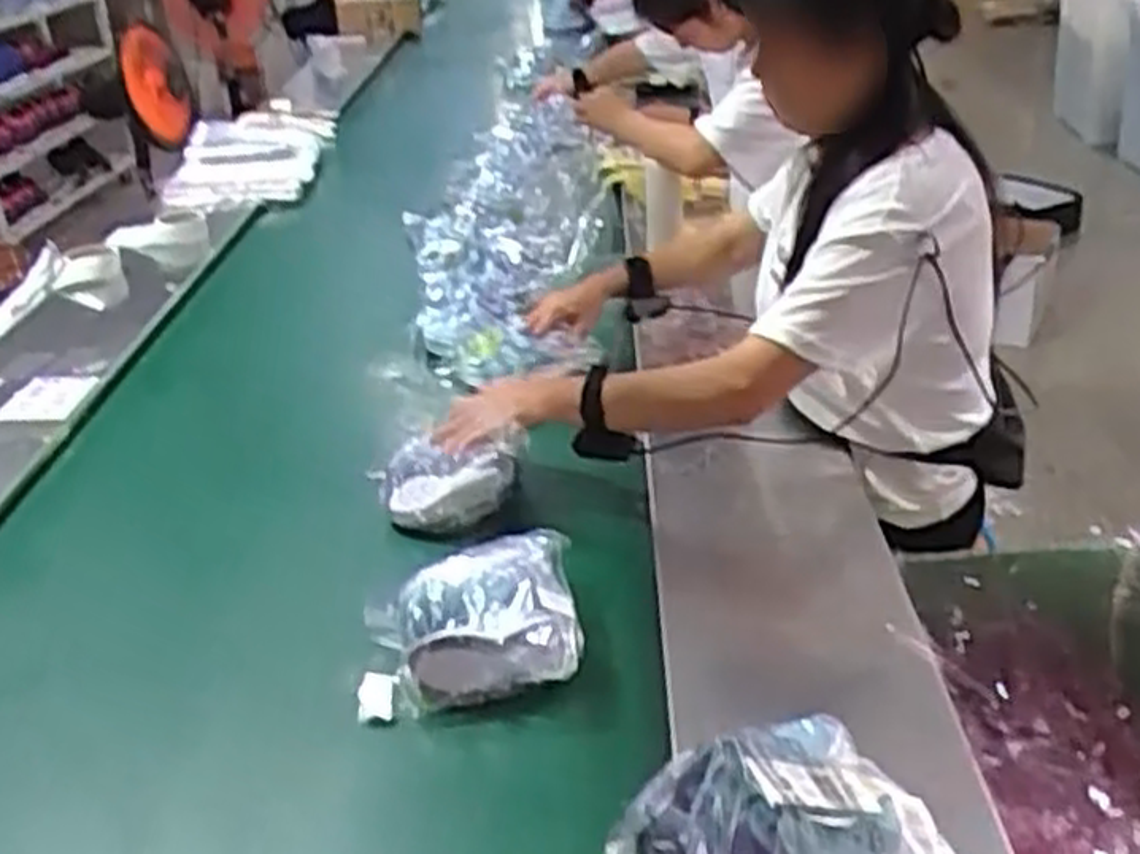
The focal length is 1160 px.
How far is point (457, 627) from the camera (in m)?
1.070
